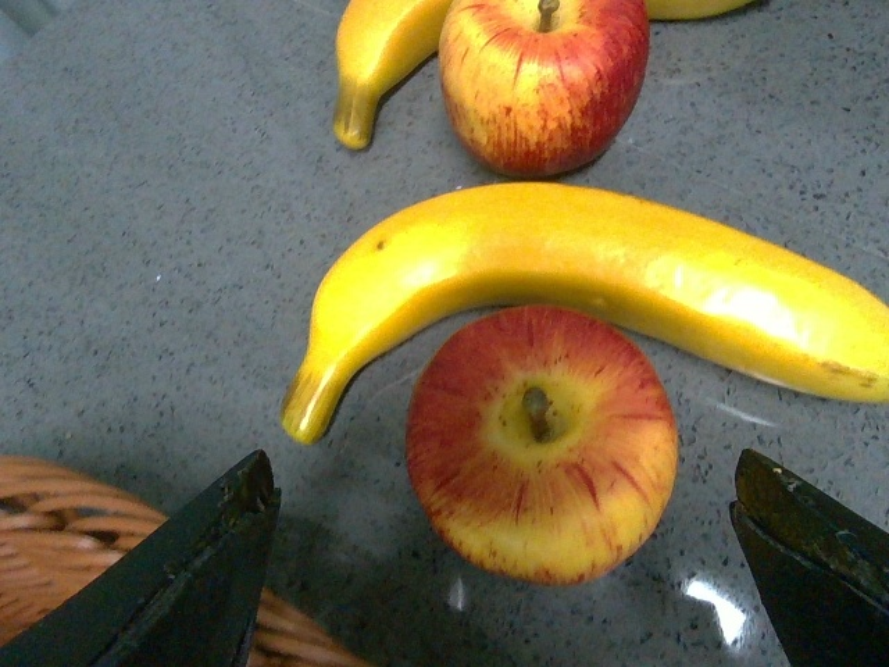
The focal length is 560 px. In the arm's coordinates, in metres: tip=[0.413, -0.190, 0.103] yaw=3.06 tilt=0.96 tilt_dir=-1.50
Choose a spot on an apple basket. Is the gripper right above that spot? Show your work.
Apple basket: pixel (70, 524)
Spot straight below the gripper: (504, 481)
Gap right in the picture ≈ -0.101 m
Gap up in the picture ≈ -0.010 m
Picture right, in the arm's axes = (cos(yaw), sin(yaw)) = (cos(3.06), sin(3.06)) = (-0.997, 0.082)
Picture up, in the arm's axes = (-sin(yaw), cos(yaw)) = (-0.082, -0.997)
Move = gap right × picture right + gap up × picture up = -0.101 × (-0.997, 0.082) + (-0.010) × (-0.082, -0.997) = (0.102, 0.002) m
Goal = tip + move = (0.413, -0.190) + (0.102, 0.002) = (0.515, -0.188) m
Length of the move = √(0.102² + 0.002²) = 0.102 m
Lined up (within 0.02 m)? 0.102 ≥ 0.02, so no
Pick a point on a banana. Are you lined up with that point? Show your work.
Banana: pixel (659, 270)
Spot straight below the gripper: (504, 481)
Gap right in the picture ≈ 0.045 m
Gap up in the picture ≈ 0.064 m
Picture right, in the arm's axes = (cos(yaw), sin(yaw)) = (cos(3.06), sin(3.06)) = (-0.997, 0.082)
Picture up, in the arm's axes = (-sin(yaw), cos(yaw)) = (-0.082, -0.997)
Move = gap right × picture right + gap up × picture up = 0.045 × (-0.997, 0.082) + 0.064 × (-0.082, -0.997) = (-0.050, -0.060) m
Goal = tip + move = (0.413, -0.190) + (-0.050, -0.060) = (0.363, -0.250) m
Length of the move = √((-0.050)² + (-0.060)²) = 0.078 m
Lined up (within 0.02 m)? 0.078 ≥ 0.02, so no
